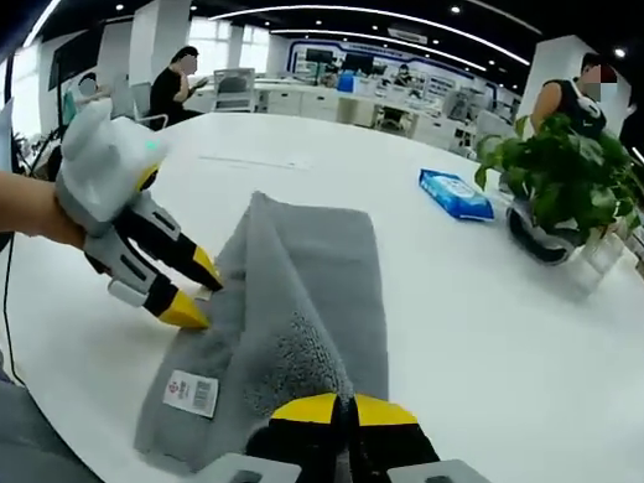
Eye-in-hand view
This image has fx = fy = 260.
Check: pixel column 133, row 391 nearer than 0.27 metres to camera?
yes
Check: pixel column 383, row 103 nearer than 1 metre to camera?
no
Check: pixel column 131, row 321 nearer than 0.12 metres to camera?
no
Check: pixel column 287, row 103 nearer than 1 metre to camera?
no
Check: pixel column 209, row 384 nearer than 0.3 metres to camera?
yes
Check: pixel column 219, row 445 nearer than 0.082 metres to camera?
no
